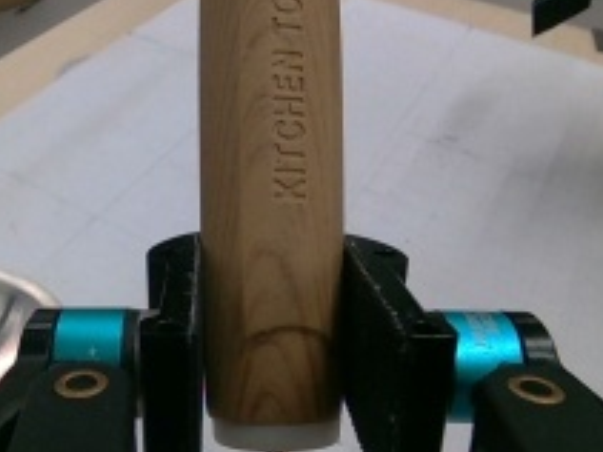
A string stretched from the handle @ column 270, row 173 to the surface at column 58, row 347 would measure 3.9 centimeters.
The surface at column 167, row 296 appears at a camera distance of 8.2 centimeters.
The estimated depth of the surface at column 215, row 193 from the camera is 9.3 centimeters.
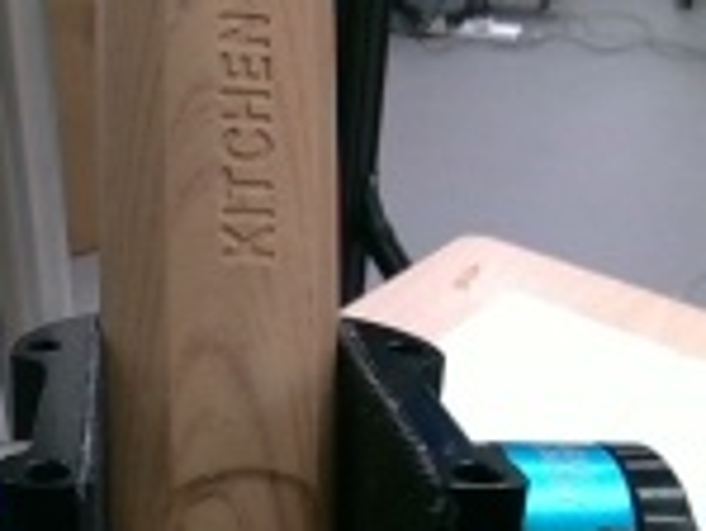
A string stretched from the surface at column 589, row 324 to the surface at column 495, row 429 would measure 15.6 centimeters.
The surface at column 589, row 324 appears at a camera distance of 78.3 centimeters.
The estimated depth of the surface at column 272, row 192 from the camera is 9.3 centimeters.
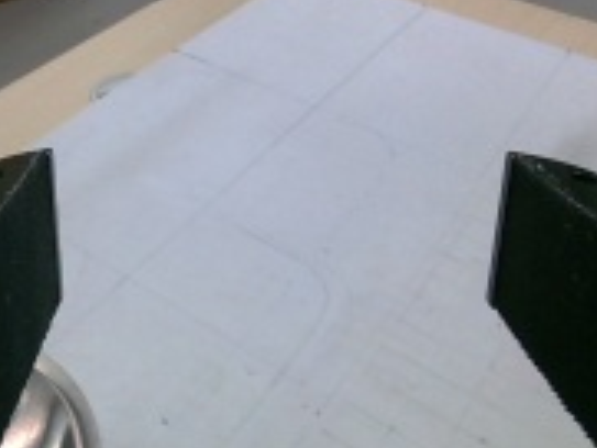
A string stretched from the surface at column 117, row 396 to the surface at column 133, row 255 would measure 9.0 centimeters.
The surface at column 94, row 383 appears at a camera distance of 34.0 centimeters.
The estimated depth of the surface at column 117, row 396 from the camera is 33.7 centimeters.
